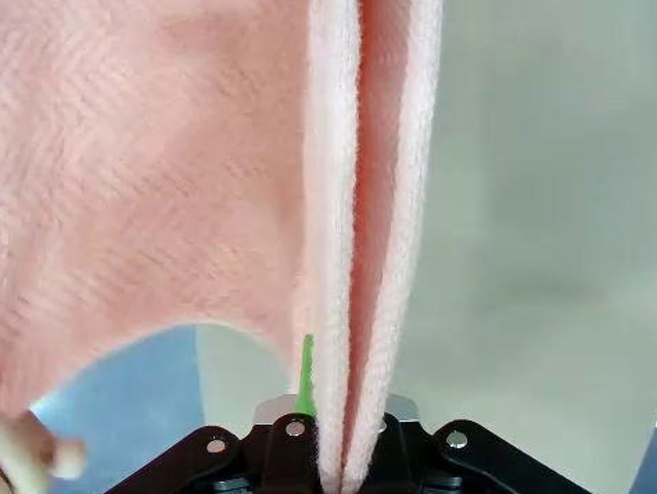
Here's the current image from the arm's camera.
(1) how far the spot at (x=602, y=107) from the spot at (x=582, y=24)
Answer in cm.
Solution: That's roughly 8.5 cm.
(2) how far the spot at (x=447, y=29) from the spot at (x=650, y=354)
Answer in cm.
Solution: That's roughly 41.8 cm.
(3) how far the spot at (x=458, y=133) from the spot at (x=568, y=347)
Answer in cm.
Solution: That's roughly 26.4 cm.
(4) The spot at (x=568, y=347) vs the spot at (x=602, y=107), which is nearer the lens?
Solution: It looks like the spot at (x=602, y=107) is nearer.
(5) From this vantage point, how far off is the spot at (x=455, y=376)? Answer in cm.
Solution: I'd estimate 55.6 cm.
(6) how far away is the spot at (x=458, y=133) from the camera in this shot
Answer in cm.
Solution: Approximately 48.5 cm.
